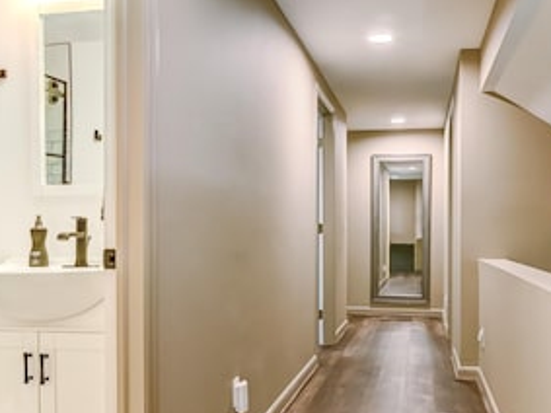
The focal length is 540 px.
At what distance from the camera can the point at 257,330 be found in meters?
2.83

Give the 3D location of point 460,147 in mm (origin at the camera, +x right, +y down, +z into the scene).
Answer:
(1403, -441, 3976)

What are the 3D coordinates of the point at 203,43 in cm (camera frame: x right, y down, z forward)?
(-27, -63, 217)

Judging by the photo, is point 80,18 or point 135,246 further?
point 80,18

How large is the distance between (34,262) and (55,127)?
640 millimetres

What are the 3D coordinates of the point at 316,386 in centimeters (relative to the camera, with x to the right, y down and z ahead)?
(31, 131, 386)

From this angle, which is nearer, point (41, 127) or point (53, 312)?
point (53, 312)

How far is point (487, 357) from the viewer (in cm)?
327

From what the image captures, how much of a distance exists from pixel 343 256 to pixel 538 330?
411 centimetres

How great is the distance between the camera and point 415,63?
428cm

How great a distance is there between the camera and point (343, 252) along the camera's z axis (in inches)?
235

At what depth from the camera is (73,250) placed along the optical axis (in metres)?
2.52

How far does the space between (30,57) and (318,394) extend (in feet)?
8.64

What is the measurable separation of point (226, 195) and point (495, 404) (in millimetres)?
1940

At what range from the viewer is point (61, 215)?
2.55 metres

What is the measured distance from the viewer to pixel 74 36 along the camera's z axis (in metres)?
2.63

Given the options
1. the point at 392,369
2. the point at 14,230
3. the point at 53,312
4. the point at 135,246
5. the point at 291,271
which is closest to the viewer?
the point at 135,246

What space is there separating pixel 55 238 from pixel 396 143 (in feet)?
17.1

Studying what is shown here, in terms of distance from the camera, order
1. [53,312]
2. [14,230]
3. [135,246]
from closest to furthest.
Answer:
1. [135,246]
2. [53,312]
3. [14,230]

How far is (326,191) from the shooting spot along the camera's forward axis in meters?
5.20

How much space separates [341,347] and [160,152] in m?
3.75

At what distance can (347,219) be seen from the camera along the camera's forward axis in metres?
6.84

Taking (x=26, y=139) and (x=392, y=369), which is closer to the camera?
(x=26, y=139)
